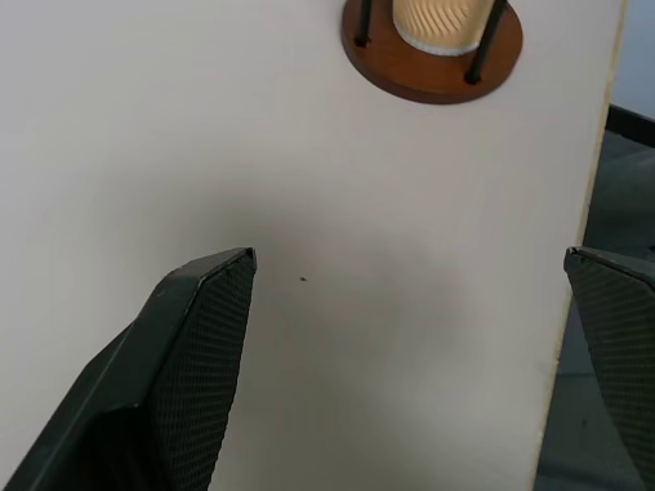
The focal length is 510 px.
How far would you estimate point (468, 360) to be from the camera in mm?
211

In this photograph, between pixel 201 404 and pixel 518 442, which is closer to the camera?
pixel 201 404

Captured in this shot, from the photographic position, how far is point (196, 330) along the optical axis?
74 mm

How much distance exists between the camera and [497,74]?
266 mm

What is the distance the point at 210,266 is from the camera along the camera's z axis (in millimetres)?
87

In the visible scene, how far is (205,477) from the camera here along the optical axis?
7.8 cm

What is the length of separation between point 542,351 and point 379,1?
0.207 meters

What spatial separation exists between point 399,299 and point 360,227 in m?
0.038

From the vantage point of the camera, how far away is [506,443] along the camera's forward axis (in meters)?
0.200

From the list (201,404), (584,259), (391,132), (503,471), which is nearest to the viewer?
(201,404)

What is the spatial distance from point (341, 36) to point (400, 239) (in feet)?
0.426

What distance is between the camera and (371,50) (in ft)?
0.880

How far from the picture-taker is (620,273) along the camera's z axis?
0.081m

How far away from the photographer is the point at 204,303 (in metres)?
0.077

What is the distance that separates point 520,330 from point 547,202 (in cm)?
6.9

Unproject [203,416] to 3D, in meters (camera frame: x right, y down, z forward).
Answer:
(-0.018, 0.025, 0.076)

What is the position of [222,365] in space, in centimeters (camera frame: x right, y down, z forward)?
(-1.7, 2.0, 8.5)

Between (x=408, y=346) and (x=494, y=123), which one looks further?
(x=494, y=123)

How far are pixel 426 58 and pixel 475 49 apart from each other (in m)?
0.026

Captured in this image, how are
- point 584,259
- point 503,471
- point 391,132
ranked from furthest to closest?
point 391,132, point 503,471, point 584,259

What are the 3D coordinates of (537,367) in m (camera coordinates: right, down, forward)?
(0.089, 0.052, 0.213)

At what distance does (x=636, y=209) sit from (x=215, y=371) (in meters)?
0.490

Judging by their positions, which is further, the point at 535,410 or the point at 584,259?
the point at 535,410
